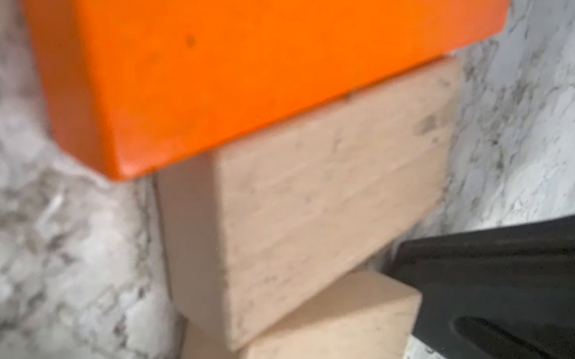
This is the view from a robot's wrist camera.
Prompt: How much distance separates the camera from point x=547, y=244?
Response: 10.7 centimetres

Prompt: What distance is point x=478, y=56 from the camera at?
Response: 13.5 centimetres

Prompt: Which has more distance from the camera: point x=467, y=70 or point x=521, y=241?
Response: point x=467, y=70

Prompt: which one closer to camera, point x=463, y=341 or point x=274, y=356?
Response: point x=274, y=356

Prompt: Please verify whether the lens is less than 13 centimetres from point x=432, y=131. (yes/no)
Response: yes

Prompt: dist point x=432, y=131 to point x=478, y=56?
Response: 5.4 centimetres

